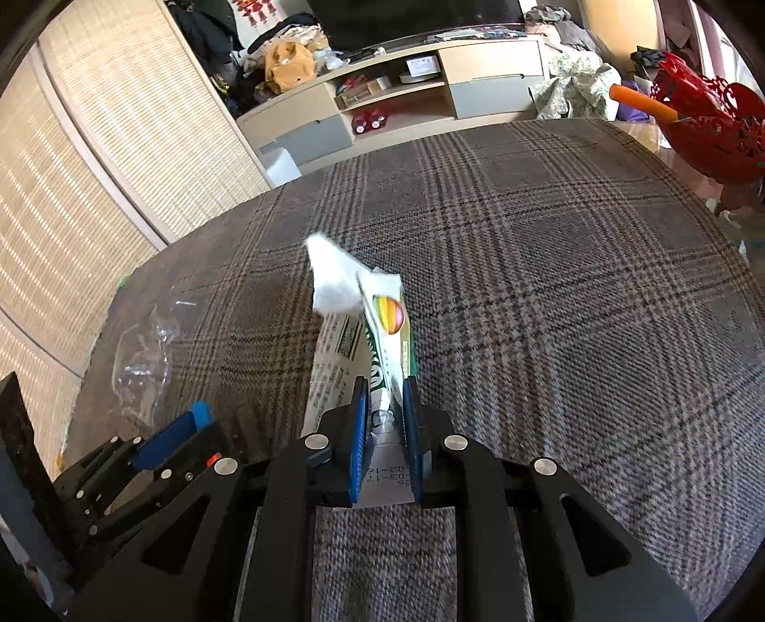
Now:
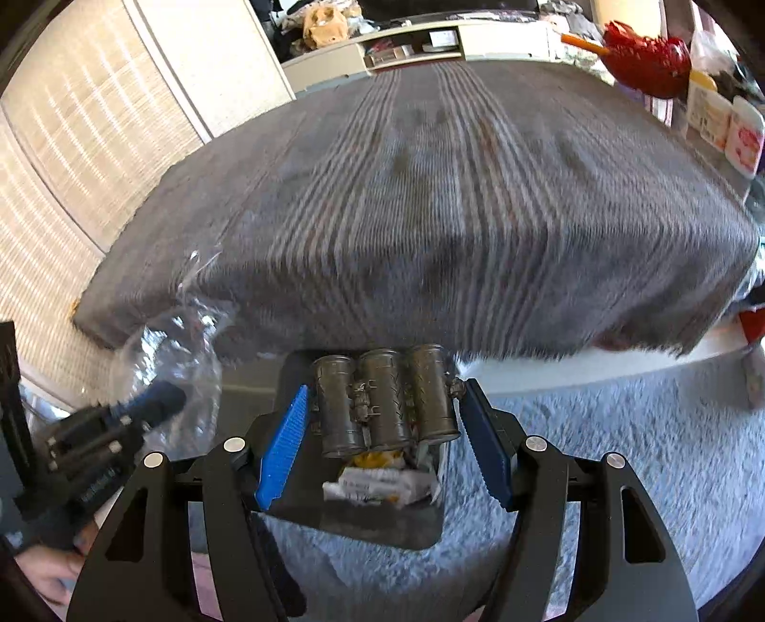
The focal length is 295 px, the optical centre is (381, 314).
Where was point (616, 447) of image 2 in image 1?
hidden
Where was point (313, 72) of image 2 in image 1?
[281, 120]
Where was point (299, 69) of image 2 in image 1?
[265, 117]
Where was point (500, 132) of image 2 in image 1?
hidden
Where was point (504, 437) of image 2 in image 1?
on the gripper
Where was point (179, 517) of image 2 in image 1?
on the gripper
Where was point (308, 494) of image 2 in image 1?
out of view
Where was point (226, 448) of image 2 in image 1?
on the gripper
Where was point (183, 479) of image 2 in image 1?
on the gripper
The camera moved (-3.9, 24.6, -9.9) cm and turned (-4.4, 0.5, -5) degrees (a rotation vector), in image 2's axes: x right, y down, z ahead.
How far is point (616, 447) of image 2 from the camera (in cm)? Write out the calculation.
Match in image 1: hidden, so can't triangulate
Depth by eye ≈ 33.9 cm
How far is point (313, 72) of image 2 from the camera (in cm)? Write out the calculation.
Match in image 1: (281, 120)
Lens distortion: too large to triangulate
Depth by eye ≈ 113.8 cm
